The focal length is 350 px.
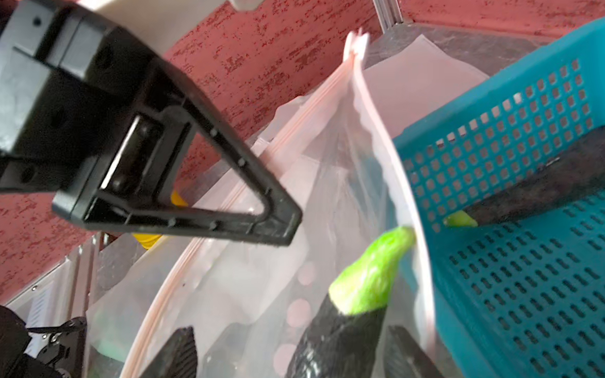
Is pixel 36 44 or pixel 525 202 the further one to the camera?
pixel 525 202

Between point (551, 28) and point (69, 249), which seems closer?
point (551, 28)

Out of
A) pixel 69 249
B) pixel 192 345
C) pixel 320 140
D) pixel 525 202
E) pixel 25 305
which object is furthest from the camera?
pixel 69 249

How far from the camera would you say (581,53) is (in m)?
0.289

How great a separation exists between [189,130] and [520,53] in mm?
493

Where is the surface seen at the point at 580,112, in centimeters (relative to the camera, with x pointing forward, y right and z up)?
(31.0, 24.5, 6.4)

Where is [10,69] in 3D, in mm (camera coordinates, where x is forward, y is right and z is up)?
(96, -86, 33)

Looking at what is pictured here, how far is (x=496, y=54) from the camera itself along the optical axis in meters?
0.488

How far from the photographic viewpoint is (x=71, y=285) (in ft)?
1.930

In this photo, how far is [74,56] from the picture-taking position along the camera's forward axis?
99 mm

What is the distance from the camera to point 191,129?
147 mm

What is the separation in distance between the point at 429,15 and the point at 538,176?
18.75 inches

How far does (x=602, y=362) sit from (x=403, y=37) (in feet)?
1.795

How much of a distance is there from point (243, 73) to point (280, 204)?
0.577 m

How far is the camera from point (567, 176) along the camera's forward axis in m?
0.290

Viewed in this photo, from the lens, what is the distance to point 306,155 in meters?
0.149

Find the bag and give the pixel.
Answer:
(256, 277)

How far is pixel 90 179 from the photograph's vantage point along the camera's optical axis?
0.123 m
